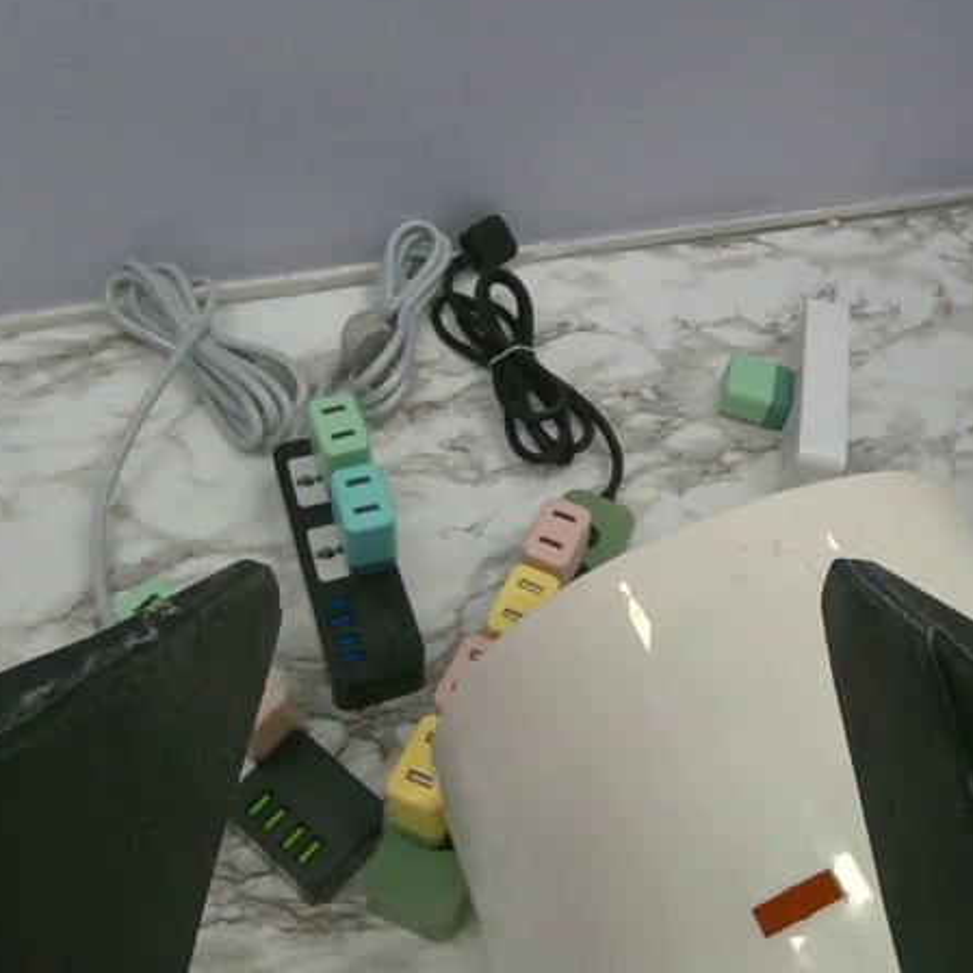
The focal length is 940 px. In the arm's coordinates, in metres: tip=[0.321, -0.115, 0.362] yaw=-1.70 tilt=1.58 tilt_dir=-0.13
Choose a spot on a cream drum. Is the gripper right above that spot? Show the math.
Cream drum: pixel (692, 692)
Spot straight below the gripper: below the image
Error right in the image ≈ 0.052 m
Error up in the image ≈ 0.039 m
Image right, in the arm's axes = (cos(yaw), sin(yaw)) = (cos(-1.70), sin(-1.70)) = (-0.129, -0.992)
Image up, in the arm's axes = (-sin(yaw), cos(yaw)) = (0.992, -0.129)
Move = error right × image right + error up × image up = 0.052 × (-0.129, -0.992) + 0.039 × (0.992, -0.129) = (0.032, -0.057) m
Goal = tip + move = (0.321, -0.115) + (0.032, -0.057) = (0.353, -0.172) m
Distance to move = √(0.032² + (-0.057)²) = 0.065 m
Lined up (within 0.02 m)? 0.065 ≥ 0.02, so no
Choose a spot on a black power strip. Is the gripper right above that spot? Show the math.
Black power strip: pixel (362, 627)
Spot straight below the gripper: below the image
Error right in the image ≈ -0.060 m
Error up in the image ≈ 0.167 m
Image right, in the arm's axes = (cos(yaw), sin(yaw)) = (cos(-1.70), sin(-1.70)) = (-0.129, -0.992)
Image up, in the arm's axes = (-sin(yaw), cos(yaw)) = (0.992, -0.129)
Move = error right × image right + error up × image up = -0.060 × (-0.129, -0.992) + 0.167 × (0.992, -0.129) = (0.173, 0.038) m
Goal = tip + move = (0.321, -0.115) + (0.173, 0.038) = (0.494, -0.077) m
Distance to move = √(0.173² + 0.038²) = 0.177 m
Lined up (within 0.02 m)? 0.177 ≥ 0.02, so no
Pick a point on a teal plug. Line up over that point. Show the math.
Teal plug: pixel (365, 514)
Spot straight below the gripper: below the image
Error right in the image ≈ -0.064 m
Error up in the image ≈ 0.203 m
Image right, in the arm's axes = (cos(yaw), sin(yaw)) = (cos(-1.70), sin(-1.70)) = (-0.129, -0.992)
Image up, in the arm's axes = (-sin(yaw), cos(yaw)) = (0.992, -0.129)
Move = error right × image right + error up × image up = -0.064 × (-0.129, -0.992) + 0.203 × (0.992, -0.129) = (0.210, 0.037) m
Goal = tip + move = (0.321, -0.115) + (0.210, 0.037) = (0.531, -0.078) m
Distance to move = √(0.210² + 0.037²) = 0.213 m
Lined up already (within 0.02 m)? 0.213 ≥ 0.02, so no
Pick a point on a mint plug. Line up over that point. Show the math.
Mint plug: pixel (339, 430)
Spot straight below the gripper: below the image
Error right in the image ≈ -0.085 m
Error up in the image ≈ 0.255 m
Image right, in the arm's axes = (cos(yaw), sin(yaw)) = (cos(-1.70), sin(-1.70)) = (-0.129, -0.992)
Image up, in the arm's axes = (-sin(yaw), cos(yaw)) = (0.992, -0.129)
Move = error right × image right + error up × image up = -0.085 × (-0.129, -0.992) + 0.255 × (0.992, -0.129) = (0.264, 0.051) m
Goal = tip + move = (0.321, -0.115) + (0.264, 0.051) = (0.585, -0.064) m
Distance to move = √(0.264² + 0.051²) = 0.269 m
Lined up already (within 0.02 m)? 0.269 ≥ 0.02, so no
